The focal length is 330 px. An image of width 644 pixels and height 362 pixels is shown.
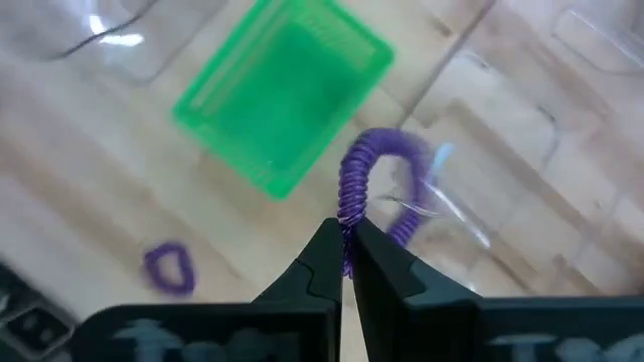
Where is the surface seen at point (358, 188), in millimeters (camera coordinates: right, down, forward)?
(12, 3, 104)

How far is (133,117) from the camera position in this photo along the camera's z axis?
0.31 metres

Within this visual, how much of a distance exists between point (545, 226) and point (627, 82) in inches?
6.46

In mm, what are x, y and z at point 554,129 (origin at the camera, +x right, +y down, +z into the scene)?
(232, -51, 323)

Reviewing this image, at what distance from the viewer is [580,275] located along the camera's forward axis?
32.9cm

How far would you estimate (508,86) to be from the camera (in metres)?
0.32

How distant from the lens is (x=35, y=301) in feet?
0.97

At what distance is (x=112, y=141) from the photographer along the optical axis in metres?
0.31

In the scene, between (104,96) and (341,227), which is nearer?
(341,227)

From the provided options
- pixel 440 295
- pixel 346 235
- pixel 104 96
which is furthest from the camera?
pixel 104 96

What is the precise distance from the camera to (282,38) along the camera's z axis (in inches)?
12.09

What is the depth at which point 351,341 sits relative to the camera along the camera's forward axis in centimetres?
32.2

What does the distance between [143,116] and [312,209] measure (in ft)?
0.60

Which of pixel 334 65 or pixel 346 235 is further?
pixel 334 65

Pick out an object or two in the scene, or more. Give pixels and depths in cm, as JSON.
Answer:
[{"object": "purple spring keychain", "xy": [353, 183], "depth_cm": 10.4}]

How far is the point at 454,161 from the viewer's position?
32.0 centimetres

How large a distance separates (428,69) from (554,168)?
16.1cm

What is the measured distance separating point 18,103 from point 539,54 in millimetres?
499
